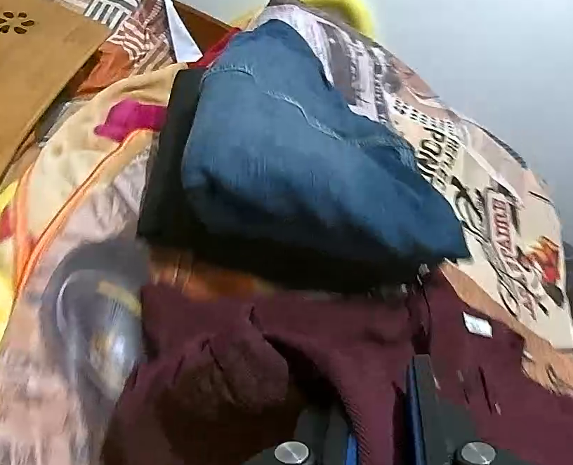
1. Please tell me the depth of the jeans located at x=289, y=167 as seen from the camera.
0.284 m.
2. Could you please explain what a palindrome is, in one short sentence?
A palindrome is a word or phrase that reads the same forwards and backwards.
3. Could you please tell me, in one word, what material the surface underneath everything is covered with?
Fabric
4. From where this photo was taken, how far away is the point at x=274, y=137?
0.292 m.
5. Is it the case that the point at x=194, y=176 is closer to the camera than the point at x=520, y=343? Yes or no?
Yes.
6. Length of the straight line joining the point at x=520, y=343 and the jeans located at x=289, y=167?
0.345 m.
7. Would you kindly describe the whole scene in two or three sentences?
A folded piece of blue denim rests on top of a folded black item, with a rumpled maroon garment in front of them. They lie on a colourful patterned cloth, part of which is printed with dark lettering. Parts of a dark gripper are visible at the bottom edge.
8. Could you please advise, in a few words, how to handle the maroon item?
Grip gently, smooth out, then fold
